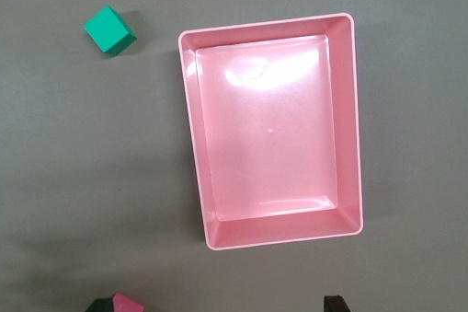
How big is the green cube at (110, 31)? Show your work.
Physical size: about 5.4 cm
Edge pixels: (95, 43), (124, 21)
Size in the image = sqrt((124 - 95)^2 + (43 - 21)^2) = 36 px
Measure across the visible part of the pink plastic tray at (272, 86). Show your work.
Physical size: about 32.6 cm
Edge pixels: (265, 23), (289, 240)
Size in the image = sqrt((289 - 265)^2 + (240 - 23)^2) = 218 px
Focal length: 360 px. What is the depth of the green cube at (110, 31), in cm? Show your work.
Distance from the camera = focal length * physical size / size in the image = 360 * 5.4 / 36 = 54.0 cm
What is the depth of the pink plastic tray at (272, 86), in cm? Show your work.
Distance from the camera = focal length * physical size / size in the image = 360 * 32.6 / 218 = 53.8 cm
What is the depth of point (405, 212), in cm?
64.2
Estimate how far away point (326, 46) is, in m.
0.580
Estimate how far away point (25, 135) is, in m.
0.605
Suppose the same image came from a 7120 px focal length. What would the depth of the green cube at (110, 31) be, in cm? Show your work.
Distance from the camera = focal length * physical size / size in the image = 7120 * 5.4 / 36 = 1068.0 cm
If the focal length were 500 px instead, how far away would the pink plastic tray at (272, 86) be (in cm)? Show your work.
Distance from the camera = focal length * physical size / size in the image = 500 * 32.6 / 218 = 74.8 cm
